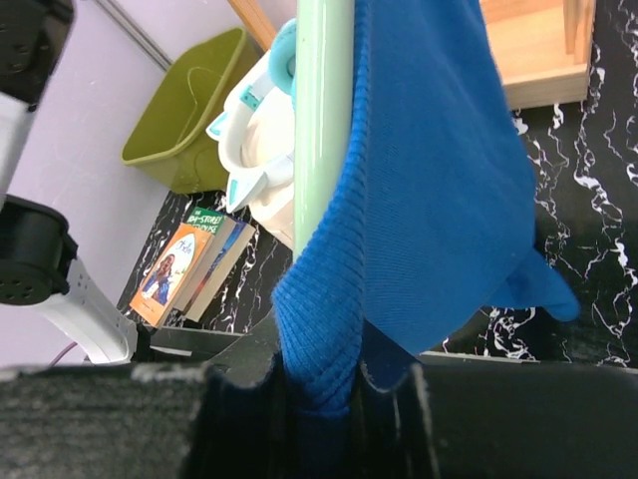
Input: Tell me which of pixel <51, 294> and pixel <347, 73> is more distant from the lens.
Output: pixel <51, 294>
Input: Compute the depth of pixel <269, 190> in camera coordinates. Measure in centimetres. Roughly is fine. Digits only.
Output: 39
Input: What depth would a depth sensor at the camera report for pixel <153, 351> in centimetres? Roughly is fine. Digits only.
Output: 66
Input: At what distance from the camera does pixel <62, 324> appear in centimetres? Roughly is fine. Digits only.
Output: 48
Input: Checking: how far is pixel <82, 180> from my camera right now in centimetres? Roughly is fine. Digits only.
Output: 87
